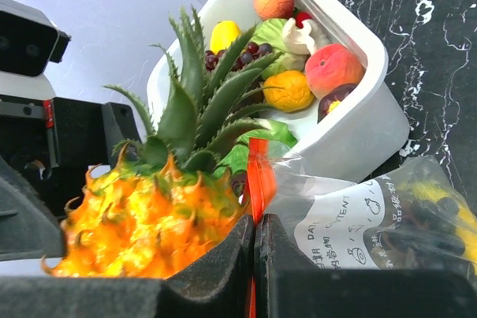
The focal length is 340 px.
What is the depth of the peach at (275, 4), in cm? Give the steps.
Physical size ≈ 6.8 cm
Edges: (253, 4), (294, 4)
Apparent size = 294 - 253 = 41 px
Depth = focal length · physical size / apparent size = 340 · 6.8 / 41 = 56.4 cm
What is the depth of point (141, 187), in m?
0.162
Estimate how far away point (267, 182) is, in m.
0.140
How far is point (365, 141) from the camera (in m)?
0.356
